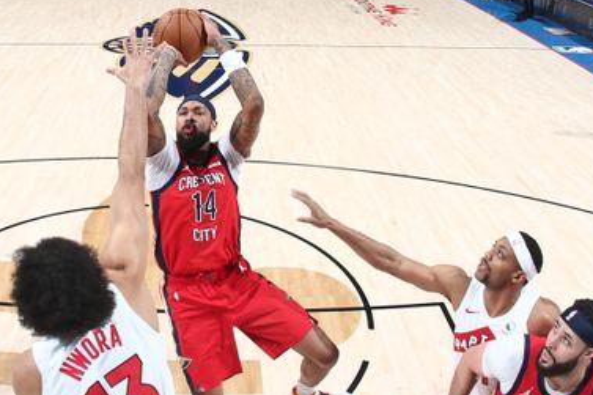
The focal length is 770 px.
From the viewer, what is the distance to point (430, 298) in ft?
20.6

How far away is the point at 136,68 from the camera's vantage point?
297 centimetres

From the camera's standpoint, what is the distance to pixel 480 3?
18728 millimetres

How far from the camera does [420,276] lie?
3664 millimetres

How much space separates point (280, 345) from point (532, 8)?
15.0m

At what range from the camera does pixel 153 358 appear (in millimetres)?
2462

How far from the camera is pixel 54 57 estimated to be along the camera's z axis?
1249cm

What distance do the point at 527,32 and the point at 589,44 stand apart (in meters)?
1.28

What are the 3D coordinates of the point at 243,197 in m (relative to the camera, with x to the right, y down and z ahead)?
(-0.55, 0.00, 7.82)

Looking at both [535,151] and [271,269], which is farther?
[535,151]

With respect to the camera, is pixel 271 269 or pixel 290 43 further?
pixel 290 43

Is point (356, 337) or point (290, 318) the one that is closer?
point (290, 318)

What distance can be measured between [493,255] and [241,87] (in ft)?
4.71

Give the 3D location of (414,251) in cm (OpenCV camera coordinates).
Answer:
(102, 47, 694)

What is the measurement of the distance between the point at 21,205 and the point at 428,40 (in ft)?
31.3

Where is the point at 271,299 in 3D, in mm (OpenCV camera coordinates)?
(-140, 546, 4132)

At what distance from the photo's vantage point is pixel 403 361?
5.46 m

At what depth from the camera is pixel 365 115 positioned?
10.5 metres

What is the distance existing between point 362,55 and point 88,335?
1168 cm

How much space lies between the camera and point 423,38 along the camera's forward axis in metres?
14.9

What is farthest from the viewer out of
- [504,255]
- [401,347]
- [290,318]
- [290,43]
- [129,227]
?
[290,43]

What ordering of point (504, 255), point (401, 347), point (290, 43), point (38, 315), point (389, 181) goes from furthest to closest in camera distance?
point (290, 43)
point (389, 181)
point (401, 347)
point (504, 255)
point (38, 315)

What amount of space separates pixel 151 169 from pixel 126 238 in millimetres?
1313
